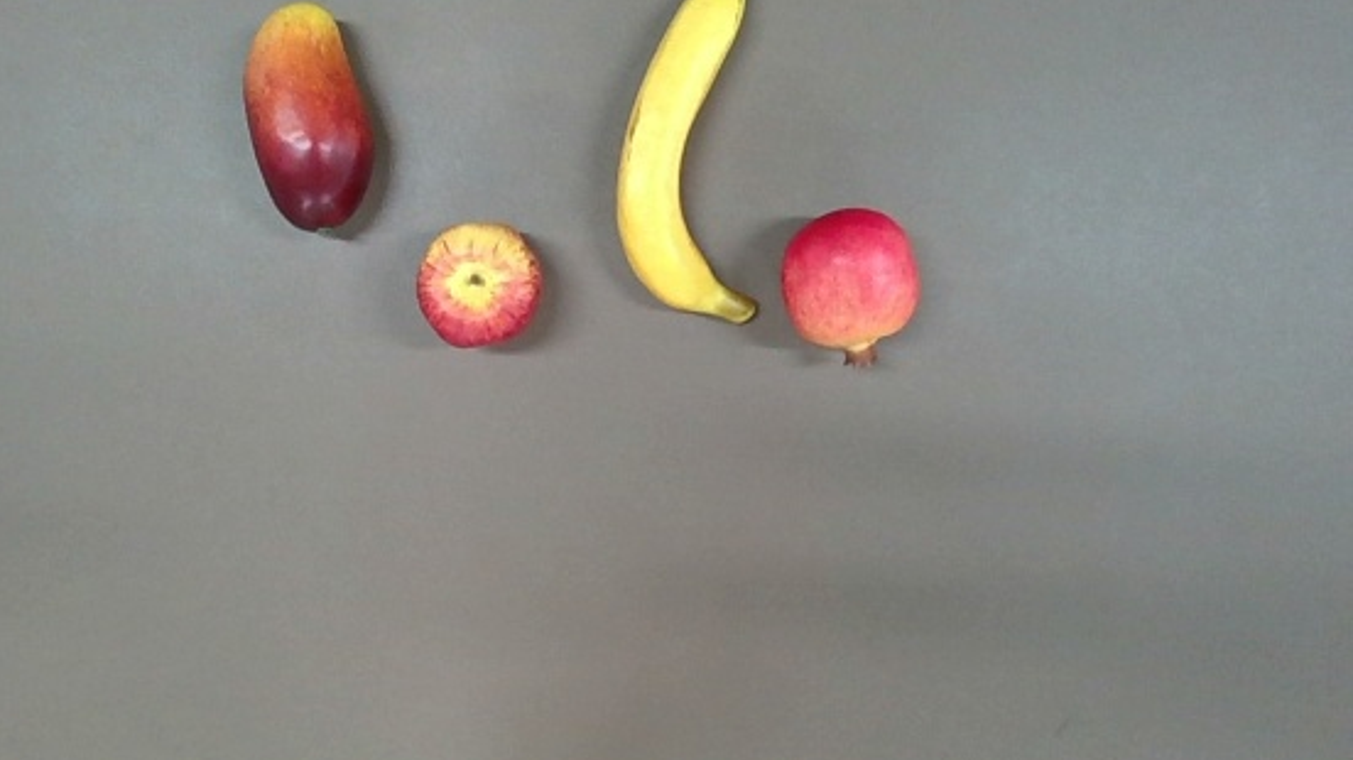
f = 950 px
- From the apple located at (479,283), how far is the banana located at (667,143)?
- About 131 mm
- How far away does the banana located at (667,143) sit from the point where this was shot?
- About 527 mm
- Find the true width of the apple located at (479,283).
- About 69 mm
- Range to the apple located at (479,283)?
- About 523 mm
